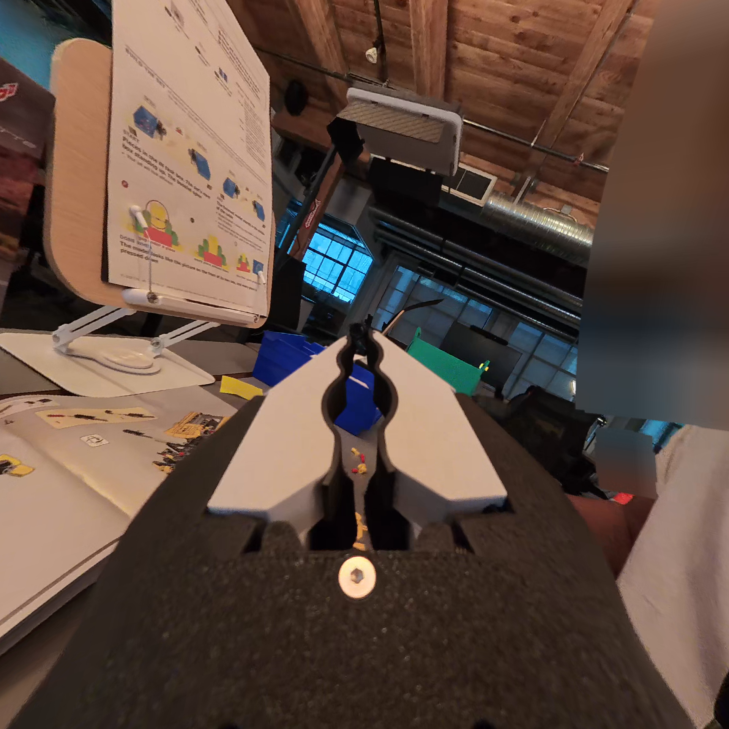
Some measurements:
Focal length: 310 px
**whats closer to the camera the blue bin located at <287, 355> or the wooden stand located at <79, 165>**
The wooden stand.

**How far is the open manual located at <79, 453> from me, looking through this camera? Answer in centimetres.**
24.9 centimeters.

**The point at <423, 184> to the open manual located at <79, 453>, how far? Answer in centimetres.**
92.7 centimeters.

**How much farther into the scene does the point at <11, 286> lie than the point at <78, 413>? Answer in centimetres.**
149.5 centimeters.

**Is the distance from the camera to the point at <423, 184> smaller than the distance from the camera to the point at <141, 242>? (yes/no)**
No.

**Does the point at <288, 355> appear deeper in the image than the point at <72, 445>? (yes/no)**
Yes.

